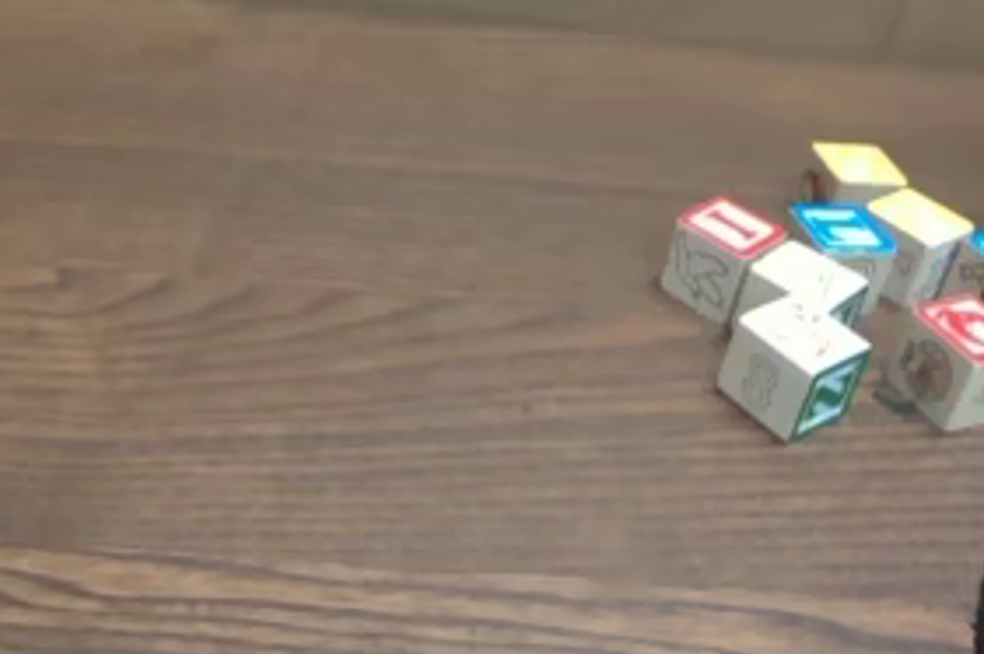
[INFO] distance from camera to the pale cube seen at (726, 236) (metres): 0.404
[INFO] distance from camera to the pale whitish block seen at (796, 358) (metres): 0.349
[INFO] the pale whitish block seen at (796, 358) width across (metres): 0.044
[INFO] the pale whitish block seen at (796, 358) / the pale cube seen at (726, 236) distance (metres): 0.065
